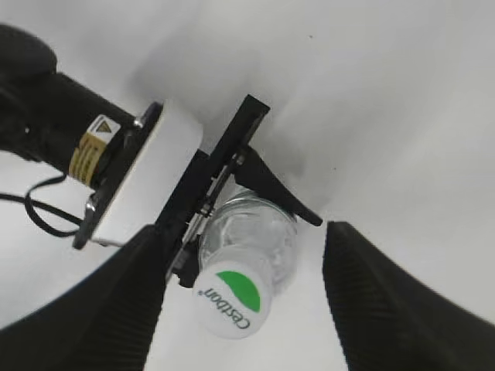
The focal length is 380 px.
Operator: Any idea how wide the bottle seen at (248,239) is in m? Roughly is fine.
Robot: 0.05 meters wide.
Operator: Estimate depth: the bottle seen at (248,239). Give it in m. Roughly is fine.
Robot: It's about 0.20 meters away.
